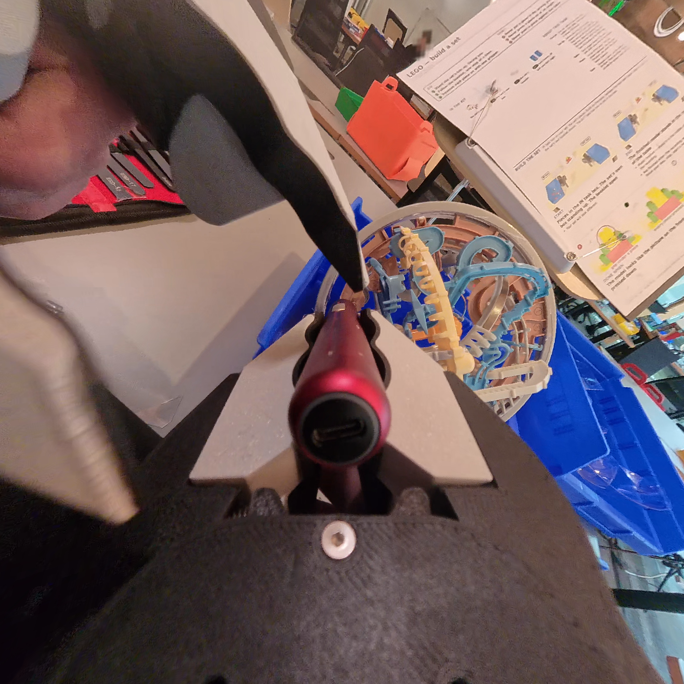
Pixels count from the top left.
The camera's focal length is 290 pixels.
depth of the surface at x=683, y=21 (cm): 386
depth of the surface at x=683, y=366 (cm): 343
depth of the surface at x=584, y=424 (cm): 34
depth of the surface at x=360, y=5 (cm): 480
depth of the surface at x=604, y=604 (cm): 5
depth of the surface at x=257, y=276 (cm): 29
